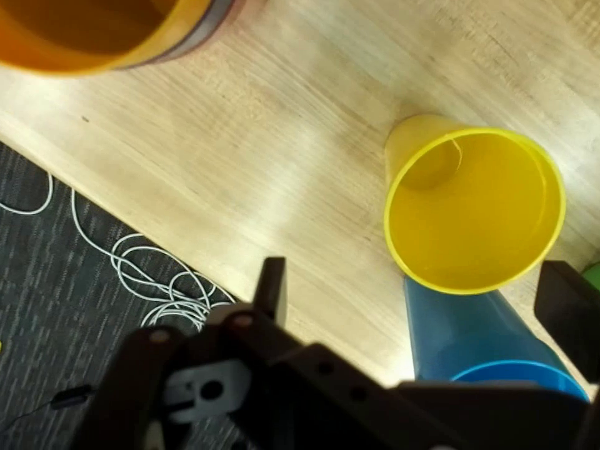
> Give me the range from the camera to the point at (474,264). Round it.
10 inches
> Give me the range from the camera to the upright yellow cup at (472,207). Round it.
11 inches
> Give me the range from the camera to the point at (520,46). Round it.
12 inches
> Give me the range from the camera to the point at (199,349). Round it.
4 inches
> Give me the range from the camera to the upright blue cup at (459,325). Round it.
10 inches
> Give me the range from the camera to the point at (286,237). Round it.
14 inches
